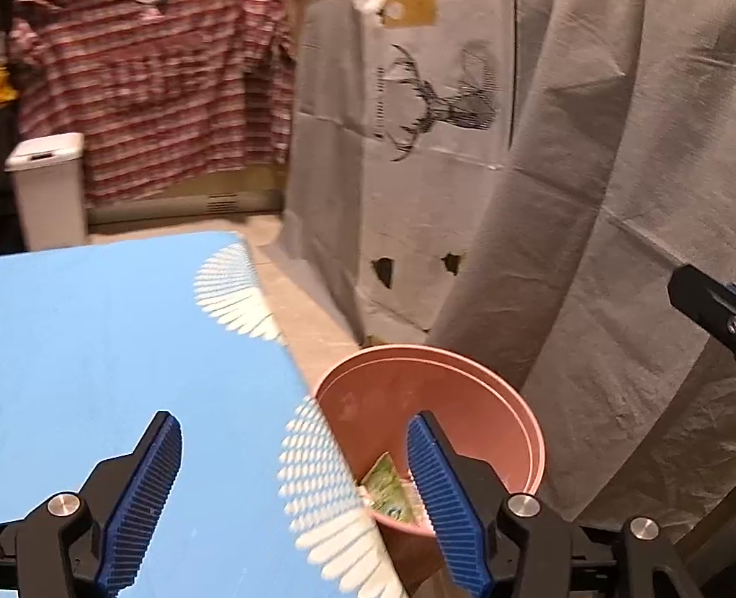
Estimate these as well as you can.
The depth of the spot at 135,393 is 33.9cm.
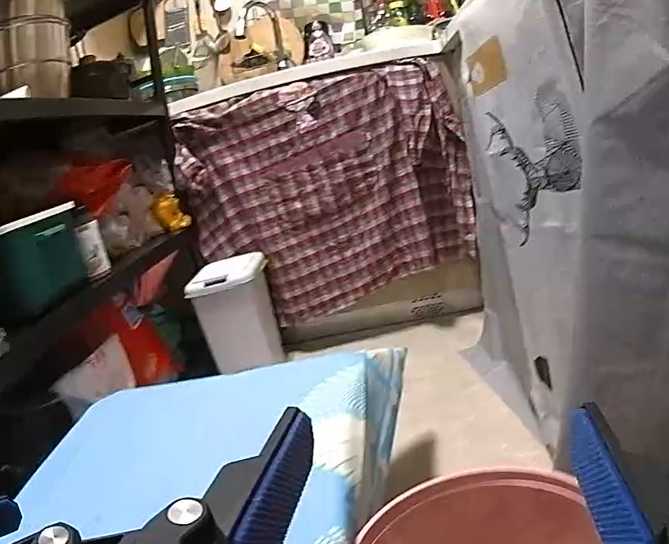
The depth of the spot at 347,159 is 133.7cm.
